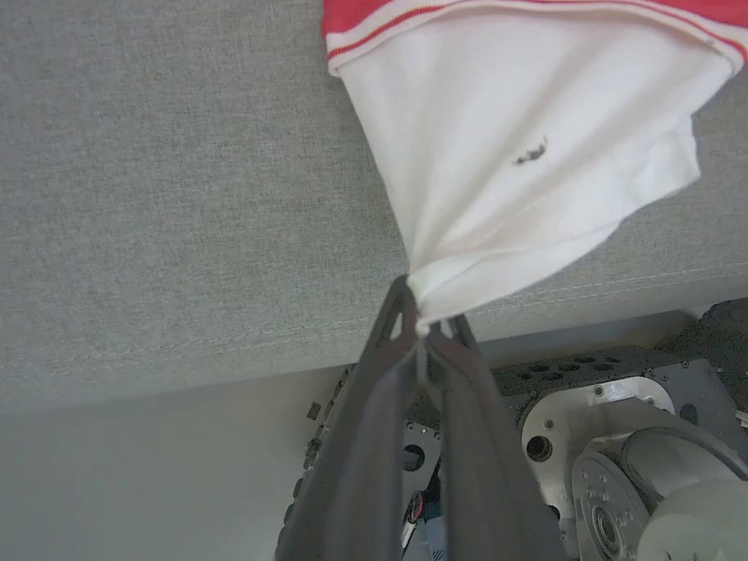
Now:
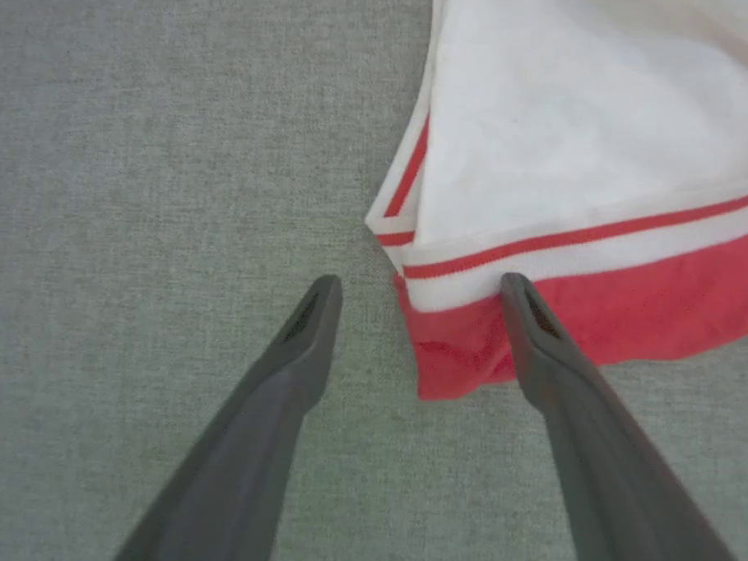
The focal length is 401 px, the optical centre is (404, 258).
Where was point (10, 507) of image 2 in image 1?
[36, 147]
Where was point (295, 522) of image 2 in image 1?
[270, 113]
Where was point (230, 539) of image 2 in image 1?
on the gripper
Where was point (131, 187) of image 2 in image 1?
out of view
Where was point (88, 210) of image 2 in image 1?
out of view
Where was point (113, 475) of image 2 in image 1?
[121, 101]
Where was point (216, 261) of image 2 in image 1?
out of view
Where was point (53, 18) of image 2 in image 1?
out of view
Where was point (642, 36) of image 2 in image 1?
out of view
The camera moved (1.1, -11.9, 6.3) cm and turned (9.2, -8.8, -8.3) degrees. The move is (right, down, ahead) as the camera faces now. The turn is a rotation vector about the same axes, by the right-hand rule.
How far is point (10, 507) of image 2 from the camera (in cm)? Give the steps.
In image 1: (36, 147)
Lens distortion: too large to triangulate
Estimated depth ≈ 12.2 cm
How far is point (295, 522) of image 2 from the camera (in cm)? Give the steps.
In image 1: (270, 113)
Lens distortion: small
Corrected for the turn = (270, 113) rotated by (-9.2, 8.8, 8.3) degrees = (356, 174)
Disparity in y = 174 - 522 = -348 px
Pixels from centre = 174 - 258 = -84 px
Depth = (focal length · move down - pixels from centre · move ahead) / disparity = (401 · (-11.9) - (-84) · 6.3) / (-348) = (-4771.9 - (-529.2)) / (-348) = -4242.7 / (-348) = 12.2 cm
